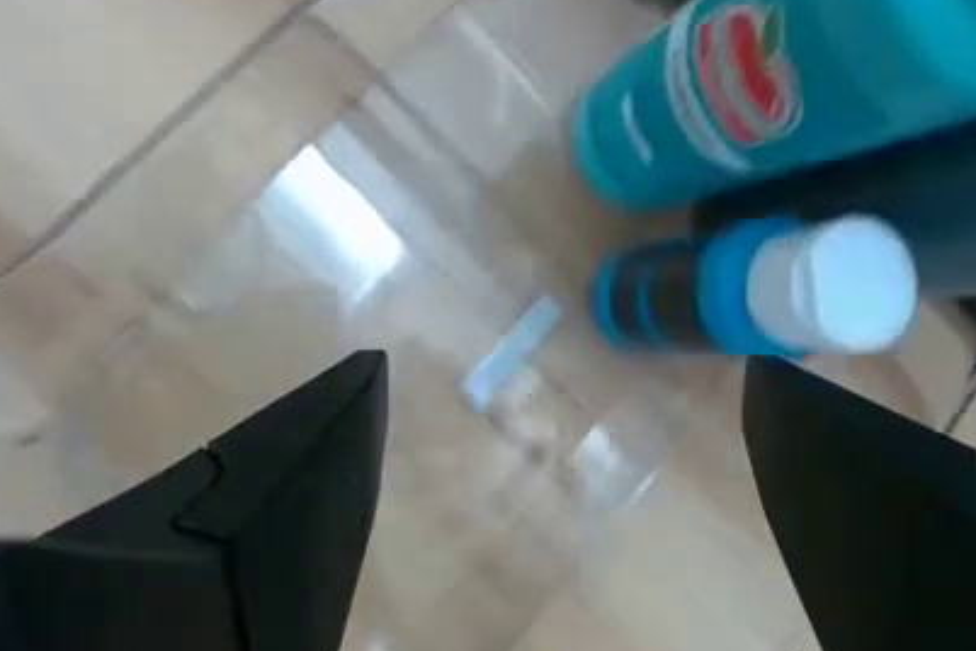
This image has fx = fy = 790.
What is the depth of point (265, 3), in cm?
23.4
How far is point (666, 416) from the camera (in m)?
0.255
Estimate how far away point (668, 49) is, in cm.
18.7
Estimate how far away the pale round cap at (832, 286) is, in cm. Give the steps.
Actual size ≈ 2.6 cm
Edges: (832, 222), (832, 353)
Apparent size = 353 - 222 = 131 px
Distance = focal length · actual size / apparent size = 790 · 2.6 / 131 = 15.7 cm
